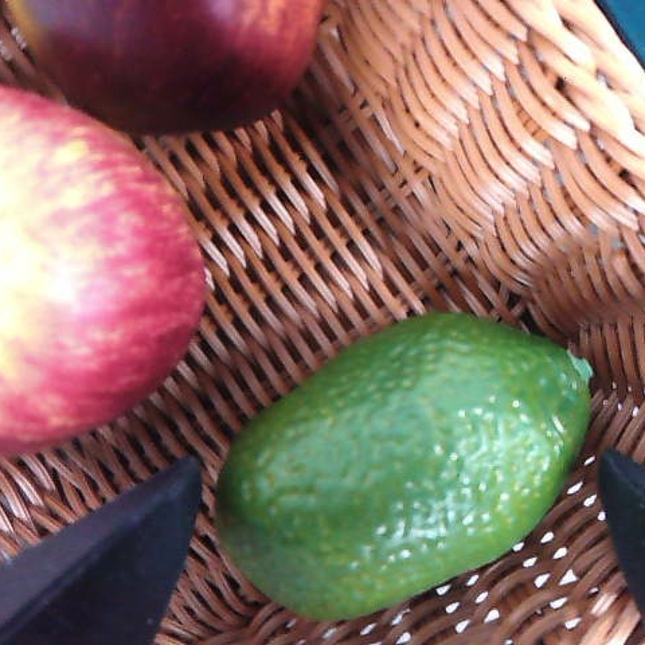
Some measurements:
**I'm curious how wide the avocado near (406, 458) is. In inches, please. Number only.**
2

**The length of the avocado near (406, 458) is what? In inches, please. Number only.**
3

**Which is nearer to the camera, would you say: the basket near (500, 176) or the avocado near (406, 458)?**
avocado

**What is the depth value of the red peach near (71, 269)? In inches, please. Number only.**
4

